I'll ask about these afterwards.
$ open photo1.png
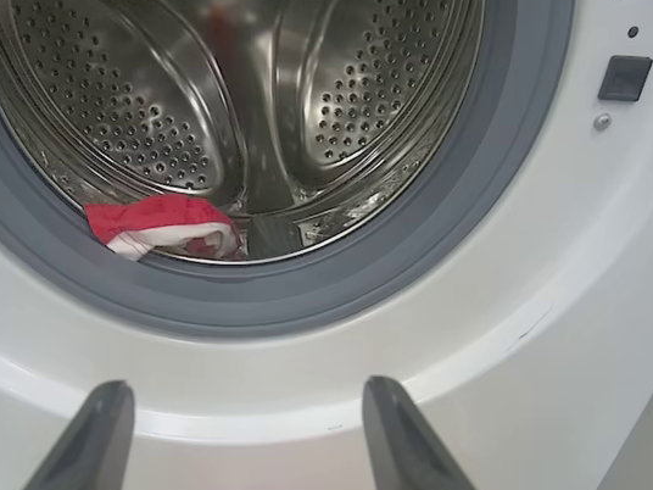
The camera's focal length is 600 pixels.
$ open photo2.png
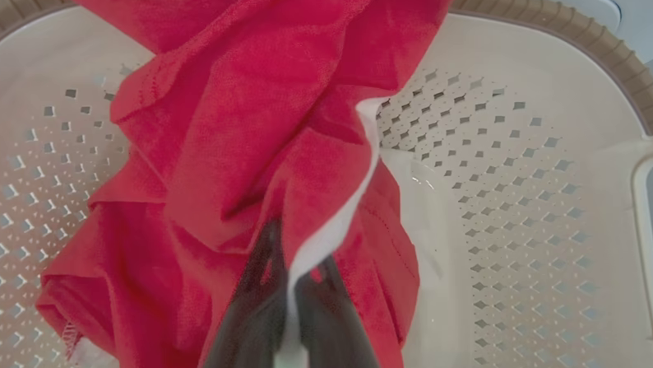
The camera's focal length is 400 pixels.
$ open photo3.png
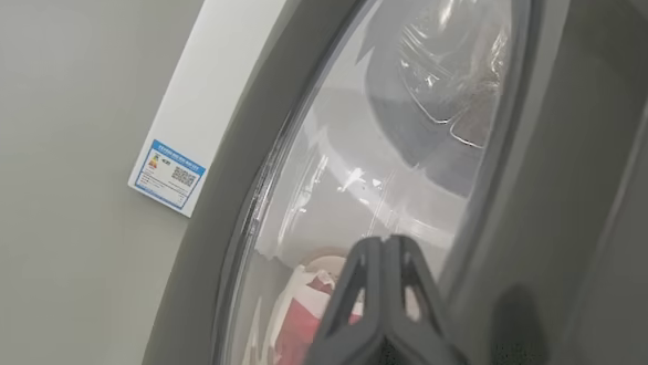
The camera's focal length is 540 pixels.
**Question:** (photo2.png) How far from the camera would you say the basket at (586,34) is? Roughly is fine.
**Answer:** 202 millimeters.

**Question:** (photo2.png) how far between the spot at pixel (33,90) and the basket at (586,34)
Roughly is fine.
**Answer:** 259 millimeters.

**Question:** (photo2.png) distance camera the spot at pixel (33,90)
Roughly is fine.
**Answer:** 161 millimeters.

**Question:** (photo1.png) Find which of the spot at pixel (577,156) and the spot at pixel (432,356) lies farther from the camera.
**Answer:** The spot at pixel (432,356).

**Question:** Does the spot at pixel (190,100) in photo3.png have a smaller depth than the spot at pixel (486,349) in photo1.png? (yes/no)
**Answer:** No.

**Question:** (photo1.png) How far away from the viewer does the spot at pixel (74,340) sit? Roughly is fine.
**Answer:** 386 millimeters.

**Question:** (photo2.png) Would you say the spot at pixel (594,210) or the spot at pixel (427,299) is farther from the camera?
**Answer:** The spot at pixel (427,299).

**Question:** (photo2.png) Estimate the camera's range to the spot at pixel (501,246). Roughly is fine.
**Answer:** 269 millimeters.

